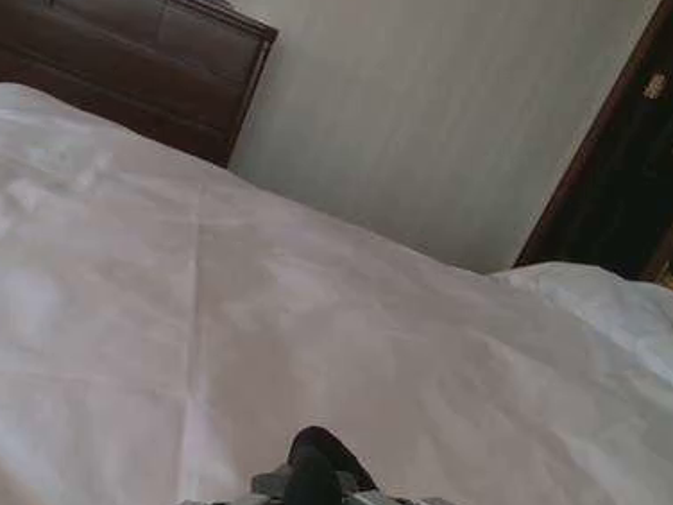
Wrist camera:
Prompt: Between the point at 385,323 and the point at 561,45, which is further from where the shot was taken?
Response: The point at 561,45.

Prompt: Quick one: the point at 93,110 nearer the lens than the point at 321,102?
Response: Yep.

Prompt: Tell me the distance from the viewpoint to the point at 478,487.
Response: 1.7 feet.

Prompt: Estimate the distance from the camera to the point at 369,122.
Response: 10.6 feet.

Prompt: Could you estimate how far the point at 99,76 is from the camera?
Response: 8.0 feet.

Prompt: What's the as-the-crow-flies distance from the point at 478,487 to the point at 369,122?
Response: 9.2 feet.

